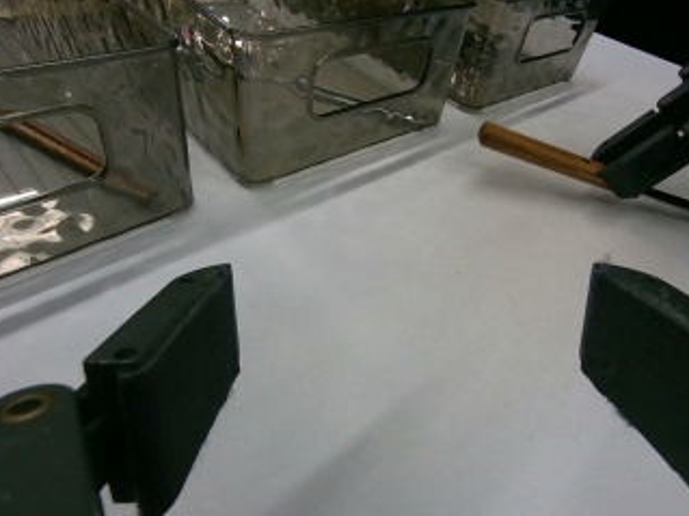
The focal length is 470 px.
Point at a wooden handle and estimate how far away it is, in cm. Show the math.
Location: (500, 139)
Opposite edges: (479, 131), (598, 176)
Apparent span = sqrt((598 - 479)^2 + (176 - 131)^2) = 127 px
Real span: about 7.2 cm
Depth = focal length * real span / apparent span = 470 * 7.2 / 127 = 26.6 cm
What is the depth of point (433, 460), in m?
0.148
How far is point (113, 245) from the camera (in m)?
0.194
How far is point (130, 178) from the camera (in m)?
0.184
